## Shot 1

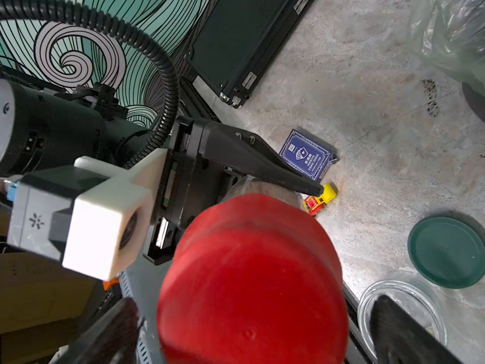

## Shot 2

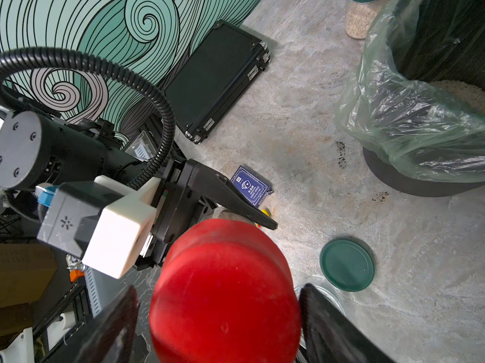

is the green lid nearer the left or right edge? right
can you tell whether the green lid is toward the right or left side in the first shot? right
